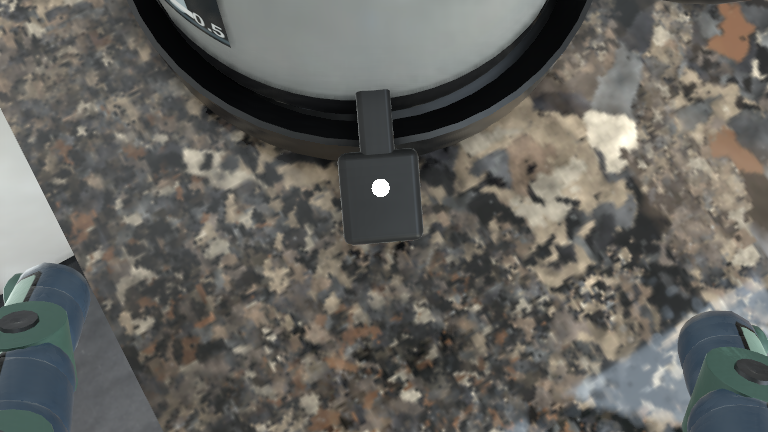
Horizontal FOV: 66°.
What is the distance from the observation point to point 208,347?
0.211 meters

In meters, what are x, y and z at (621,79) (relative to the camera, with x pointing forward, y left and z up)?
(0.233, -0.093, 0.053)

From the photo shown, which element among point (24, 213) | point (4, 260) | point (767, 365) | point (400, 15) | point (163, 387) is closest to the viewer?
point (767, 365)

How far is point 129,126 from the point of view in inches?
8.79

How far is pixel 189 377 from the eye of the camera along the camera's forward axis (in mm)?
209

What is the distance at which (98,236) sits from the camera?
216 millimetres

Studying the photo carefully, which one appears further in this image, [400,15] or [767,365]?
[400,15]

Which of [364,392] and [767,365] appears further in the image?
[364,392]

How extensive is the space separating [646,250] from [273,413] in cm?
14.8

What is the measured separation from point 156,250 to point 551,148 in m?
0.152

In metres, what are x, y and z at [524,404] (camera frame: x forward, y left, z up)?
(0.211, -0.050, -0.067)

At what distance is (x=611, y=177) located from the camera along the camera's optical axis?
0.226m

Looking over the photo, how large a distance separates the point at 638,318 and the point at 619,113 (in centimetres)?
7.8

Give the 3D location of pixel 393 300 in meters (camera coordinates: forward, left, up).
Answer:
(0.215, -0.003, -0.031)

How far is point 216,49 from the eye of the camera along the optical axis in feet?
0.610

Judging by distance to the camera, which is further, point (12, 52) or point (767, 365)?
point (12, 52)

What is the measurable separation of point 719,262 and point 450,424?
11.7 cm

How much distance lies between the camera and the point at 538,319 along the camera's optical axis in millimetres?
216

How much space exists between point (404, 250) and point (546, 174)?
0.061 meters

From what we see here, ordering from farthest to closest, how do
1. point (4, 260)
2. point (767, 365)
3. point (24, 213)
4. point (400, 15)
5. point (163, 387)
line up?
point (4, 260) > point (24, 213) > point (163, 387) > point (400, 15) > point (767, 365)

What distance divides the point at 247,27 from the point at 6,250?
34.00 inches

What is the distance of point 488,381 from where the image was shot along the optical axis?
0.212 metres

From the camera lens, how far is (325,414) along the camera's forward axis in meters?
0.208
